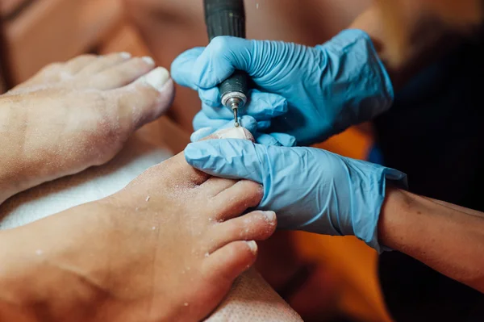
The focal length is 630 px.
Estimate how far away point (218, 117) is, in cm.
46.4
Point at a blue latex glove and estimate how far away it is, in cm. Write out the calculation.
Position in the image: (304, 184)
Opposite edges: (186, 147), (380, 208)
Size in pixels = √((380 - 186)² + (208 - 147)²) = 203 px
Physical size ≈ 13.5 cm
Depth = focal length × physical size / size in pixels = 630 × 13.5 / 203 = 41.9 cm
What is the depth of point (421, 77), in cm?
58.7
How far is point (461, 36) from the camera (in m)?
0.598
